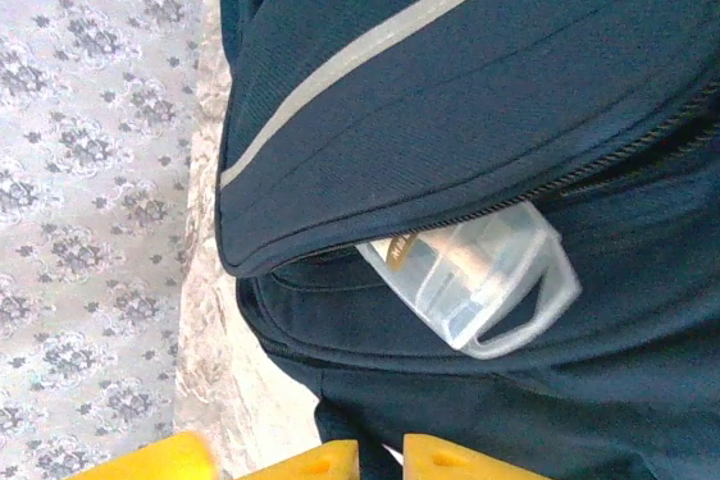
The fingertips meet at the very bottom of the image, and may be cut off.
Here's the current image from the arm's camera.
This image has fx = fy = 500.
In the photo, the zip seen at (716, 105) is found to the right of the gripper.
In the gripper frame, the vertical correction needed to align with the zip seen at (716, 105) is 2.4 in up.
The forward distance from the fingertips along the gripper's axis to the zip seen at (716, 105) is 1.2 in.
